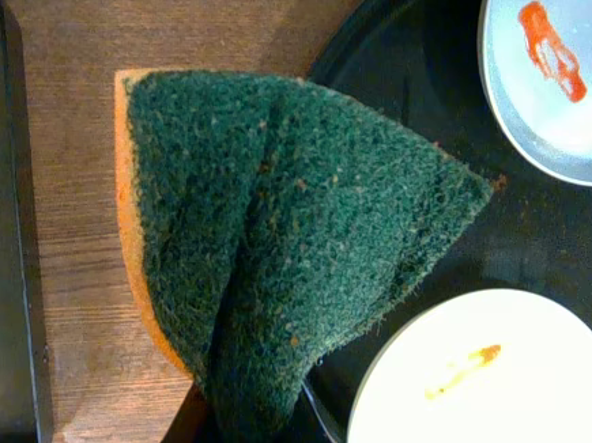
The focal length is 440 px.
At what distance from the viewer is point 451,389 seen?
0.952 ft

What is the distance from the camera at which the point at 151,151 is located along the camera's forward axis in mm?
67

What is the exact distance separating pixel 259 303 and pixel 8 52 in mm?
214

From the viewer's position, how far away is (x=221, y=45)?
0.768 feet

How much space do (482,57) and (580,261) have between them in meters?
0.158

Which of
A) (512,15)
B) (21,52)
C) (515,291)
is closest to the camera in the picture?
(21,52)

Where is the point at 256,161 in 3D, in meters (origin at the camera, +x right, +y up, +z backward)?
(-0.006, 0.010, -0.071)

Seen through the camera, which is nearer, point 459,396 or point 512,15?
point 512,15

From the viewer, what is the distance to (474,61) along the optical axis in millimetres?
266

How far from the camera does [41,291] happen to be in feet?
0.767

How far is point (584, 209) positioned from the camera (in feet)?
0.983

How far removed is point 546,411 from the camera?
307mm

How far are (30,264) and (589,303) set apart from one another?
0.350 m

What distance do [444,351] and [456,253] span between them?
0.201 feet

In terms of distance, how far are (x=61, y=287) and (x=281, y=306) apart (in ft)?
0.694

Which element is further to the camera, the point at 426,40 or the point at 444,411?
the point at 444,411

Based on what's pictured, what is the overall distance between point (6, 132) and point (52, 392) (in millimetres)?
150

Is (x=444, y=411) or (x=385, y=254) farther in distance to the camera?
(x=444, y=411)

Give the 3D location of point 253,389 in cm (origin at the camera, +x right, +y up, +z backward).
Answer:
(-0.7, -2.6, -6.8)

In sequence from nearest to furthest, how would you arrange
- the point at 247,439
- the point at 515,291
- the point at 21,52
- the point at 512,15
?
the point at 247,439 → the point at 21,52 → the point at 512,15 → the point at 515,291

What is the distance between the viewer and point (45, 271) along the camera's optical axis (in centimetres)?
23.2

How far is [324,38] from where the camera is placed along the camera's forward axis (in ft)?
0.806

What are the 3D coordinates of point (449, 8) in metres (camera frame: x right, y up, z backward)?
(0.085, 0.120, -0.256)
